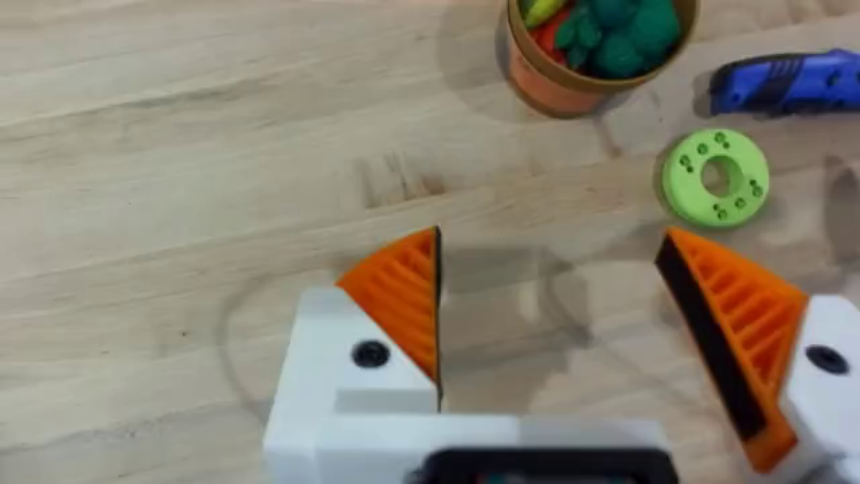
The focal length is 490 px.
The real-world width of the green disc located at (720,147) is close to 8.6 cm.
